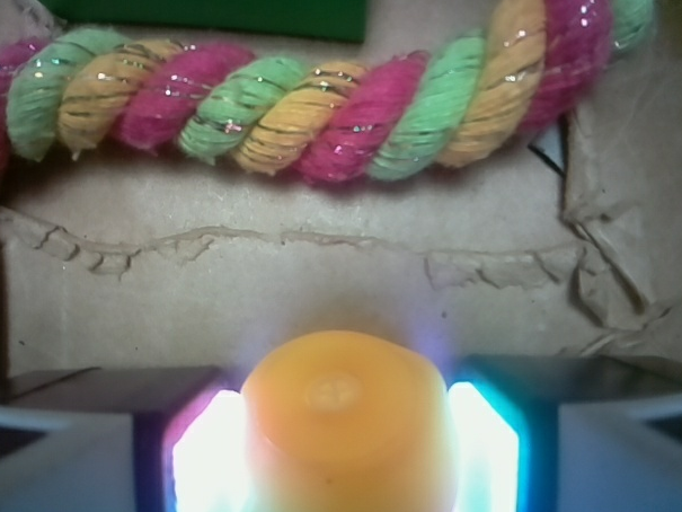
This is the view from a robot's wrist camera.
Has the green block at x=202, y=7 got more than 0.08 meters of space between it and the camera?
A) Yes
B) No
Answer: B)
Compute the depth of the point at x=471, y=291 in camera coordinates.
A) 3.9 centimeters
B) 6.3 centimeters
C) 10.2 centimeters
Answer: B)
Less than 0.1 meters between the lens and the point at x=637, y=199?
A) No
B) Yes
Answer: B)
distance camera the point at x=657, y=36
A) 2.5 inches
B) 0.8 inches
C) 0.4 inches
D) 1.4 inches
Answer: A)
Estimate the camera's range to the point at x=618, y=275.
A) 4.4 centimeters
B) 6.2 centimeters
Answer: B)
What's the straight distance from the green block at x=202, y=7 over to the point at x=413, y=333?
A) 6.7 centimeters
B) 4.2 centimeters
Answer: A)
